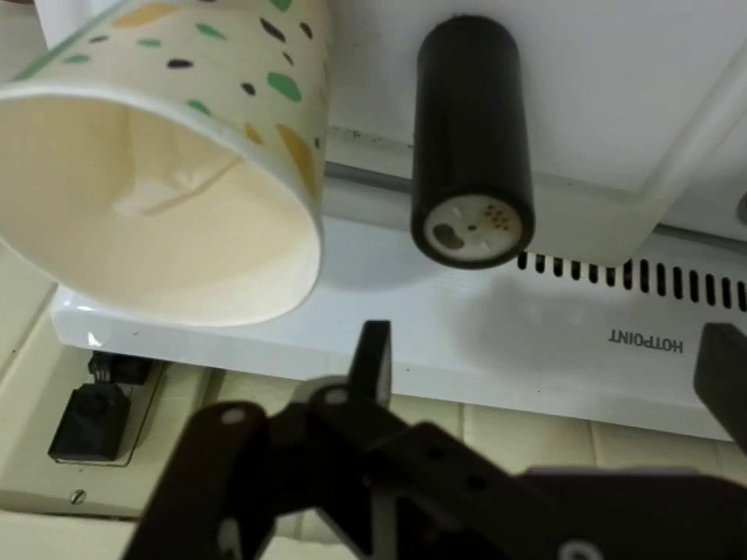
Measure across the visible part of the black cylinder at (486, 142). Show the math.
Physical size: about 3.7 cm
Endpoints: (414, 142), (527, 142)
Size in the image = 527 - 414 = 113 px
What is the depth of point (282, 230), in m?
0.181
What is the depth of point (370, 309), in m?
0.294
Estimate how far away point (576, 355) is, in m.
0.310
